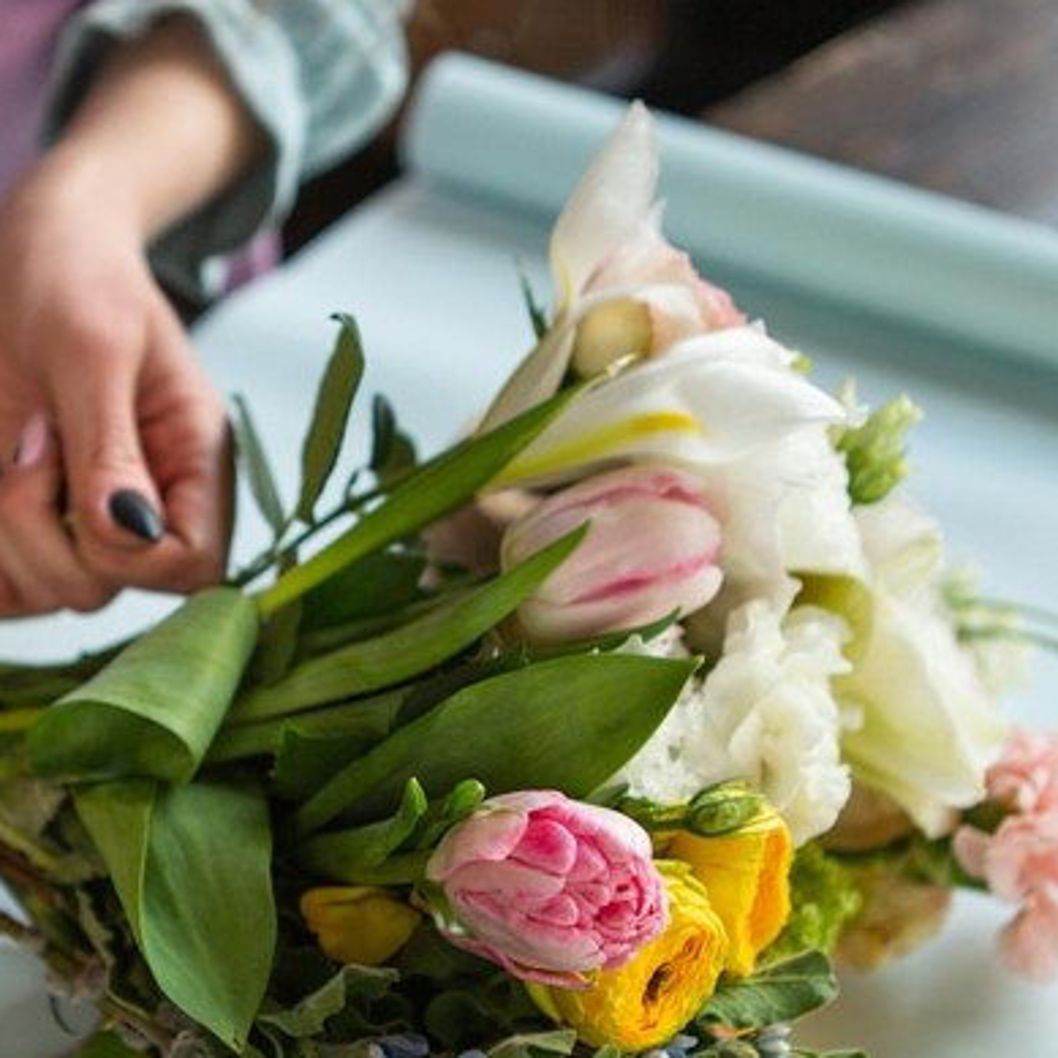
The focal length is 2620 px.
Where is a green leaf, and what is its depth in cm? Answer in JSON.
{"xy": [515, 735], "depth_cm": 56.2}
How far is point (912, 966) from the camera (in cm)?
70.8
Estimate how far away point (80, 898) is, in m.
0.627
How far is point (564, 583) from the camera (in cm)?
58.4
